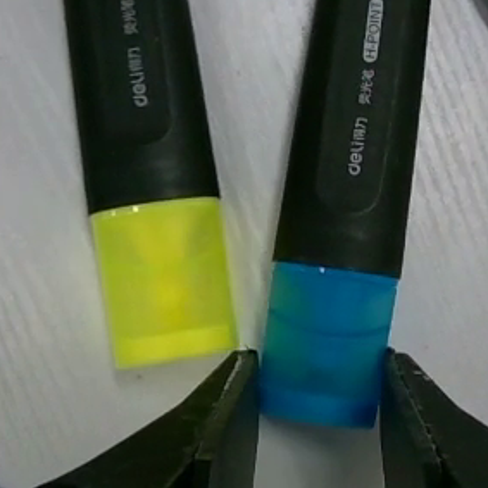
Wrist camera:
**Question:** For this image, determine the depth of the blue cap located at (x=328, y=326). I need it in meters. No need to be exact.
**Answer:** Estimated at 0.14 m.

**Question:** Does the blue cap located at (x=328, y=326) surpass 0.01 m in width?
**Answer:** yes

